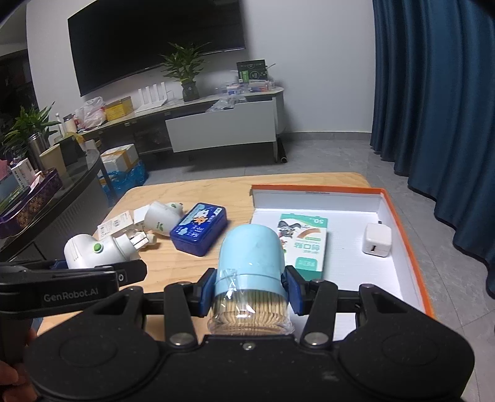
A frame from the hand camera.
- Which is narrower in reality: the small white charger or the blue tin at pixel (201, 226)? Answer in JSON.
- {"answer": "small white charger"}
- With the small white charger as the goal, is the required motion of the blue tin at pixel (201, 226) to the left or to the right in the image? Answer in JSON.
- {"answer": "right"}
- Which direction, right or left, gets the blue tin at pixel (201, 226) over to the orange-rimmed white box at pixel (349, 208)? Answer in JSON.
- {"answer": "right"}
